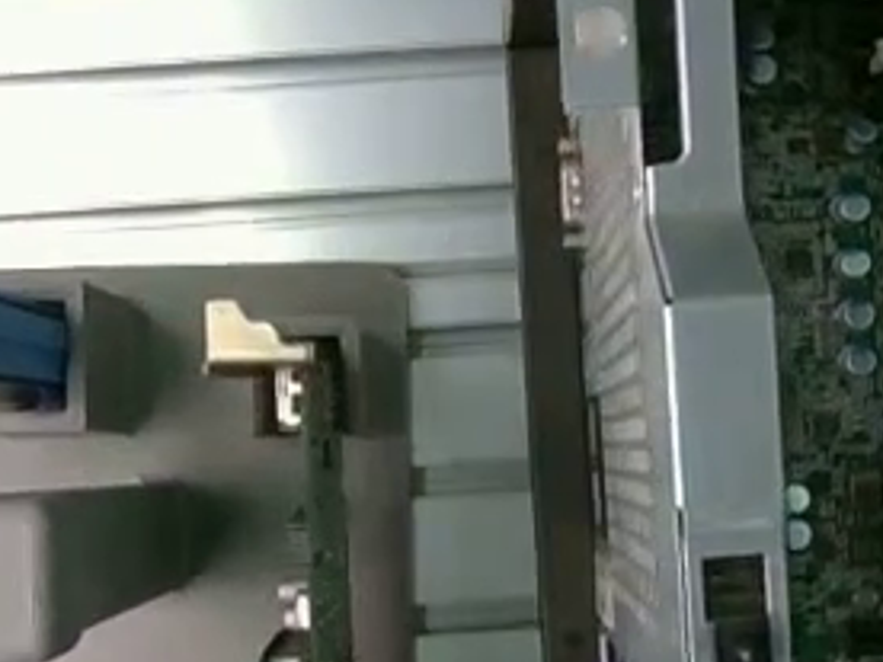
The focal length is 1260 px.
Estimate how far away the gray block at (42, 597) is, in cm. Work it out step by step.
Actual size ≈ 2.9 cm
Opposite edges: (36, 495), (47, 661)
Size in pixels = √((47 - 36)² + (661 - 495)²) = 166 px
Depth = focal length × actual size / size in pixels = 1260 × 2.9 / 166 = 22.0 cm
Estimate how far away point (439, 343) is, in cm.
36.0
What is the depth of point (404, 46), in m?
0.356
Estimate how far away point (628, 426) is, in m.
0.257
